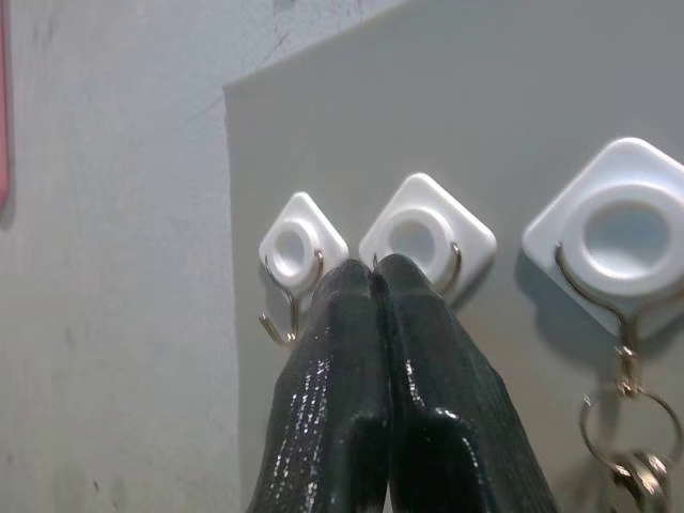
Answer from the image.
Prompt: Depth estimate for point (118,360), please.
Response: That's 0.313m.

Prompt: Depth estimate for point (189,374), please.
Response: That's 0.252m.

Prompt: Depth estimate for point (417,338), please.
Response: That's 0.066m.

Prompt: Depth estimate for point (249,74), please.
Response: That's 0.214m.

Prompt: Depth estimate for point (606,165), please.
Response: That's 0.111m.

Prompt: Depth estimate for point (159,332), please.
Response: That's 0.276m.

